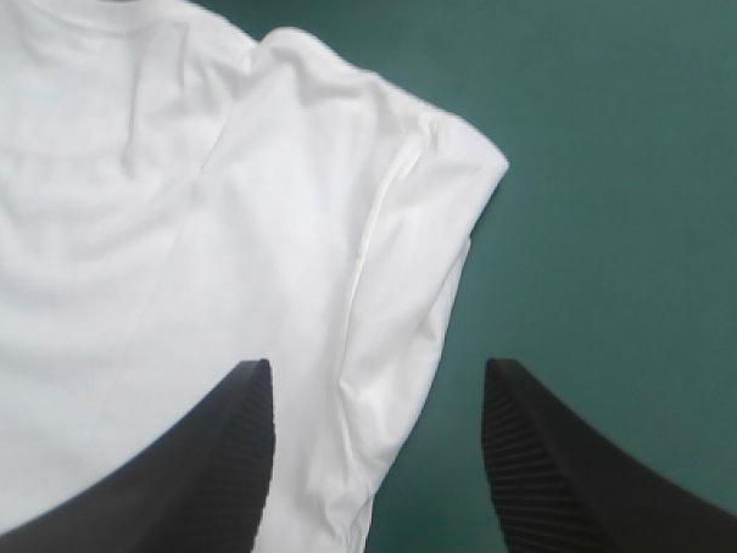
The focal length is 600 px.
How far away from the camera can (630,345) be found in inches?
12.91

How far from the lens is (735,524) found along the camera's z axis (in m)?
0.068

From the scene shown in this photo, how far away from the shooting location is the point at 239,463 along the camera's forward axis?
98mm

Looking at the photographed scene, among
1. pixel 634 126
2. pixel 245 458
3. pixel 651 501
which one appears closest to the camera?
pixel 651 501

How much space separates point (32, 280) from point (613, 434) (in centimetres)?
32.4

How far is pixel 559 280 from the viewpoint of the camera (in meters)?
0.342

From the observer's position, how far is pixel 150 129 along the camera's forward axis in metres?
0.358

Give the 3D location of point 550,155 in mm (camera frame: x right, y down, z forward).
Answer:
(113, -76, 373)

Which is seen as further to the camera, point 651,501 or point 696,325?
point 696,325

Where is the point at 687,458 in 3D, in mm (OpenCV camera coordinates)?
(158, 90, 306)

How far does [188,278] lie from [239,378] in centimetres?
24.8

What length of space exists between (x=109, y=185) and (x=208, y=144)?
65mm

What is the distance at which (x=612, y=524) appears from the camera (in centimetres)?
6.8

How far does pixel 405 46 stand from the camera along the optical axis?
0.408 meters

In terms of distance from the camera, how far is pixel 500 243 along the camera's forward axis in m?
0.352

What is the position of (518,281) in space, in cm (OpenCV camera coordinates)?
(8.5, 0.3, 34.3)

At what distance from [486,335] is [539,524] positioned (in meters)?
0.244

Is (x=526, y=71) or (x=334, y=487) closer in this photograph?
(x=334, y=487)

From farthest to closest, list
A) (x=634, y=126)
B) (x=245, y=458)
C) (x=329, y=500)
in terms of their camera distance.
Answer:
1. (x=634, y=126)
2. (x=329, y=500)
3. (x=245, y=458)

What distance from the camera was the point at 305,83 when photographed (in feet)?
1.216

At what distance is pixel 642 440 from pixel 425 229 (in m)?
0.153

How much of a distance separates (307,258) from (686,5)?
32.2cm

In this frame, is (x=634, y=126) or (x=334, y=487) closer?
(x=334, y=487)
